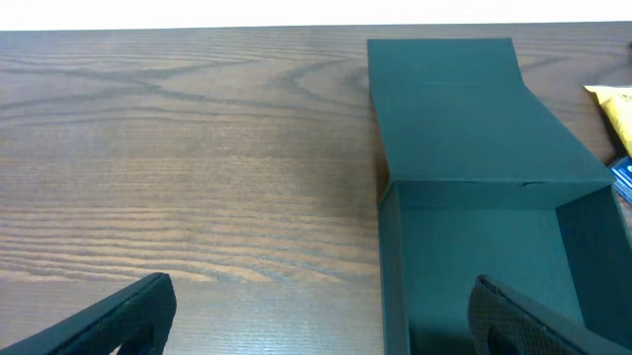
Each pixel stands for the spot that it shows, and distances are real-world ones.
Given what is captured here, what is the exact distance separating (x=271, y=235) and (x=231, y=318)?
9.2 cm

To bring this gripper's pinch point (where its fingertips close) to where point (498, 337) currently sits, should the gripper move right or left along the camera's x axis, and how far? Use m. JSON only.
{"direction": "right", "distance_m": 0.046}

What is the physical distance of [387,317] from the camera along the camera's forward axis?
1.005 feet

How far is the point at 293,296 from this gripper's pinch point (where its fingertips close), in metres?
0.25

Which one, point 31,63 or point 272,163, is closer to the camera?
point 272,163

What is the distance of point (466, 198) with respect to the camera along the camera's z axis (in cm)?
32.5

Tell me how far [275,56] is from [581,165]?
14.70 inches

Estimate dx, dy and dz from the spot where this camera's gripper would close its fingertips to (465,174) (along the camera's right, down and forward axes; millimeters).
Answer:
(136, -37, 198)

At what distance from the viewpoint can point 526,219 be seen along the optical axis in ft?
1.15

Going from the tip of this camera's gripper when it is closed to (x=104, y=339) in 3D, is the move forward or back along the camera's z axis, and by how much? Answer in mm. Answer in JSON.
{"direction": "back", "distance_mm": 29}

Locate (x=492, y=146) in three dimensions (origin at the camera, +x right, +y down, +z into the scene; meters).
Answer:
(0.175, -0.032, 0.321)

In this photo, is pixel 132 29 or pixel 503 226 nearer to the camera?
pixel 503 226

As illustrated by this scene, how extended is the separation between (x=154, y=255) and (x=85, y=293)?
7.8cm

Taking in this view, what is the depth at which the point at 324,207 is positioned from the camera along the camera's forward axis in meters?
0.36

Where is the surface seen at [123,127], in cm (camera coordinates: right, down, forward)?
(-24.9, -6.5, 40.7)

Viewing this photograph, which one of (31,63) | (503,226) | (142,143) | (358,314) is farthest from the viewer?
(31,63)

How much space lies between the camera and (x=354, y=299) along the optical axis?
32.6 cm

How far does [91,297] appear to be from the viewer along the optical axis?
1.090 ft

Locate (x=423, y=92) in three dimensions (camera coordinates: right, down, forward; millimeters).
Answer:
(133, -110, 408)

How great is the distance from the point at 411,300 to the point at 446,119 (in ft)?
0.66

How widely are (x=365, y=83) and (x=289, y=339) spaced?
318 mm

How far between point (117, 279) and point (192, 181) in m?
0.13

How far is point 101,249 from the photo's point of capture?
1.149ft

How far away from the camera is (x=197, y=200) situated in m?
0.37

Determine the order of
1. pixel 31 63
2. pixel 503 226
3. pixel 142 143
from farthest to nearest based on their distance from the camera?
pixel 31 63, pixel 142 143, pixel 503 226

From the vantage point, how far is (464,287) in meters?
0.33

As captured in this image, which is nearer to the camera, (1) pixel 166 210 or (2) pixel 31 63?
(1) pixel 166 210
